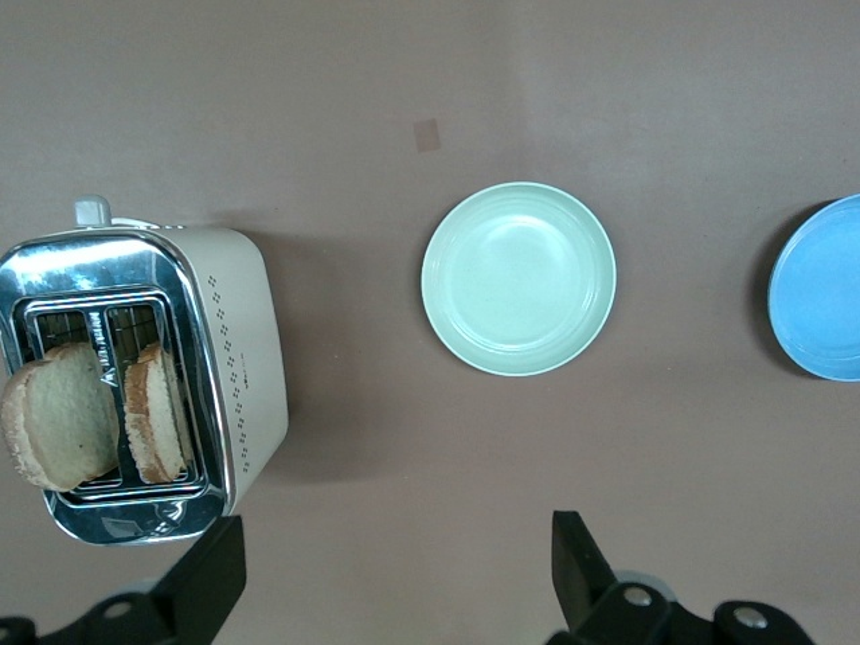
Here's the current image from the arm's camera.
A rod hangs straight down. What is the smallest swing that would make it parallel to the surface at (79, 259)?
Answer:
84°
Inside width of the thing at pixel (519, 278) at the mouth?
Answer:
19 cm
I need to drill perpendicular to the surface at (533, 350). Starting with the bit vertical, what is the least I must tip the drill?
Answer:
22°
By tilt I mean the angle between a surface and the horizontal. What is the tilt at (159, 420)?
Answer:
79°
